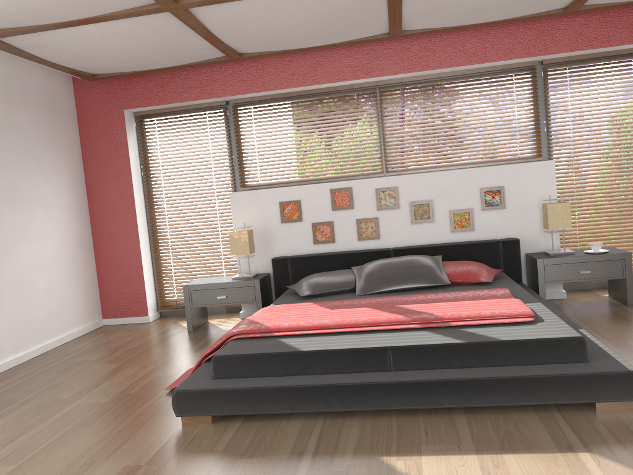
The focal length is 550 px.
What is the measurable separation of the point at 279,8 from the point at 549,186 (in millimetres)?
2720

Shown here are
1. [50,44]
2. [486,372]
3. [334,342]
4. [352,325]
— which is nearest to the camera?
[486,372]

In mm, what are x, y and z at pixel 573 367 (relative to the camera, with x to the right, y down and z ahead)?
(1181, 598, 2521)

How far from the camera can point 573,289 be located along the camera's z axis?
16.6ft

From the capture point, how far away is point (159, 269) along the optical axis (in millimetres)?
5616

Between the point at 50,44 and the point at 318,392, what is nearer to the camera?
the point at 318,392

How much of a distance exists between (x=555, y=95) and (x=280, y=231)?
275 centimetres

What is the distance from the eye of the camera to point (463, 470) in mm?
2073

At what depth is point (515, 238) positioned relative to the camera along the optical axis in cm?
466

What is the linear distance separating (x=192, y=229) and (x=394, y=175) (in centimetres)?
208

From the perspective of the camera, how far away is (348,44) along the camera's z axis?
472cm

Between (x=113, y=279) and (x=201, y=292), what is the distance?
1.24m

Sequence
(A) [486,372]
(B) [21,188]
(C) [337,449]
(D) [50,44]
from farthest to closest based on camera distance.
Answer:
(B) [21,188] > (D) [50,44] > (A) [486,372] > (C) [337,449]

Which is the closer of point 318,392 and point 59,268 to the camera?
point 318,392

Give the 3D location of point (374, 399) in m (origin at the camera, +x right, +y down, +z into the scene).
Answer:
(0.28, 0.76, 2.58)

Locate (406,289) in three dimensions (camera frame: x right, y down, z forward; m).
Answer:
(0.67, 0.39, 4.11)

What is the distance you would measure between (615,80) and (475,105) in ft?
3.90

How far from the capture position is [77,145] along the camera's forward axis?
5.38m

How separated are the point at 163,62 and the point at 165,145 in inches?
42.8

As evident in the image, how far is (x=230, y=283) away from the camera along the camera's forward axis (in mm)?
4750

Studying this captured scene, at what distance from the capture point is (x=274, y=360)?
2807mm

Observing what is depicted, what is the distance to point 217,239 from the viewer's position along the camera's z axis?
18.2ft

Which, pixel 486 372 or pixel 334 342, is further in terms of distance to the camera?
pixel 334 342
